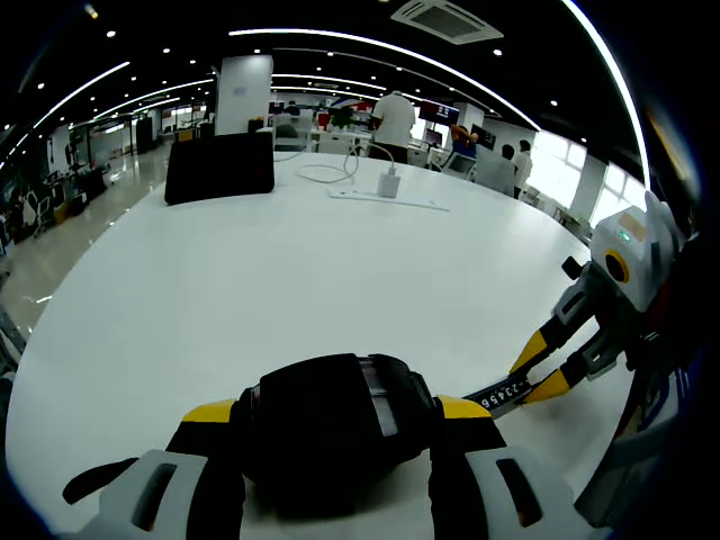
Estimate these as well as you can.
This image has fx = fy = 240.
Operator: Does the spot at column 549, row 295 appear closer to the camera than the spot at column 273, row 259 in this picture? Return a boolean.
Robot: False
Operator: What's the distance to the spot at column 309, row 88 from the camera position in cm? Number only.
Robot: 458.8
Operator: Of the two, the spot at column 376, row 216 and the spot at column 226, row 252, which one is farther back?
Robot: spot at column 376, row 216
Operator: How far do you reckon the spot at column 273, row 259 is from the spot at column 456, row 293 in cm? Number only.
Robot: 21.1
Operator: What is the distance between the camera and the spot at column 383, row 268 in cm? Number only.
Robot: 27.1
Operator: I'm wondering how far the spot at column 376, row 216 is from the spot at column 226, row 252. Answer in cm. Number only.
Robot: 24.3
